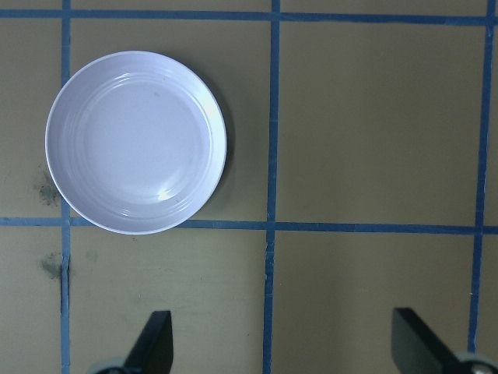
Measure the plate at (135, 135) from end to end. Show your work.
Real size ≈ 19.6 cm
Opposite edges: (135, 51), (135, 234)
Apparent size = 234 - 51 = 183 px
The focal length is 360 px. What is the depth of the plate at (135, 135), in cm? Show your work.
Depth = focal length · real size / apparent size = 360 · 19.6 / 183 = 38.6 cm
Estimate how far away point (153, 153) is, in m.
0.41
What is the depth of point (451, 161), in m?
0.41
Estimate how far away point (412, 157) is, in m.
0.41
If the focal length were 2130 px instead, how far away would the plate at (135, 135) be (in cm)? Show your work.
Depth = focal length · real size / apparent size = 2130 · 19.6 / 183 = 228.1 cm
